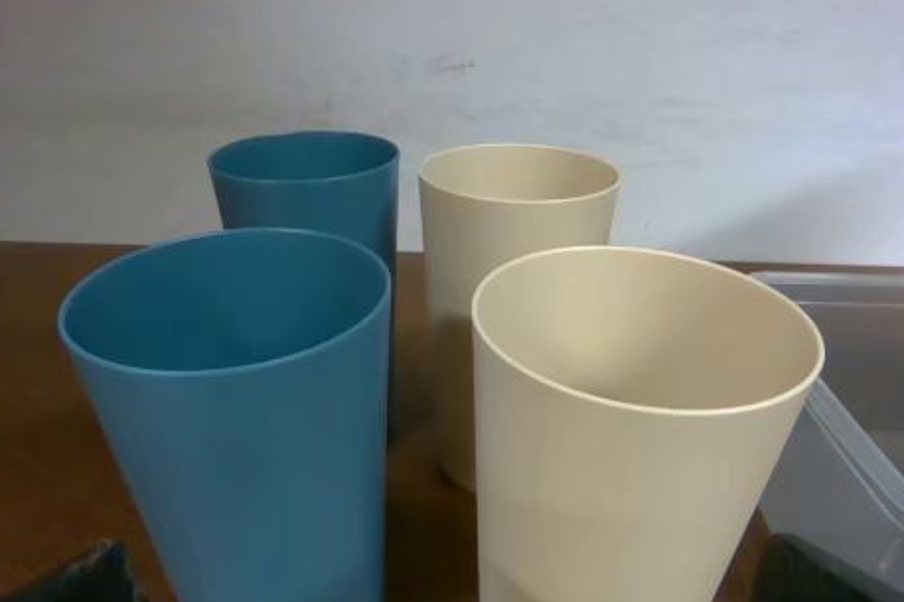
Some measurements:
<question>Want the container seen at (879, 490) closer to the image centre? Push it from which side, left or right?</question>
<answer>right</answer>
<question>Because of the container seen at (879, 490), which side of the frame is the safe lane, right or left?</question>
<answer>left</answer>
